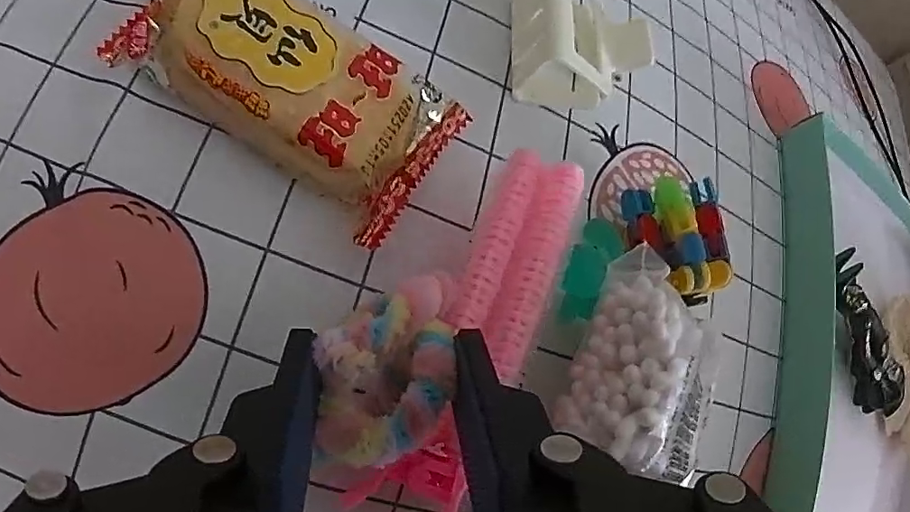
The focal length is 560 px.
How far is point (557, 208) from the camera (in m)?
0.153
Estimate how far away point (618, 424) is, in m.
0.119
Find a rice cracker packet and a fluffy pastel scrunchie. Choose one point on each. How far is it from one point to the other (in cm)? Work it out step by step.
Rice cracker packet: at (238, 46), depth ≈ 14.2 cm
Fluffy pastel scrunchie: at (389, 364), depth ≈ 11.3 cm
Difference across the image ≈ 8.6 cm
Depth difference = 14.2 − 11.3 = 2.9 cm
Total distance = √(difference across the image² + depth difference²) = √(8.6² + 2.9²) = 9.1 cm
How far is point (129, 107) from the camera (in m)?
0.154
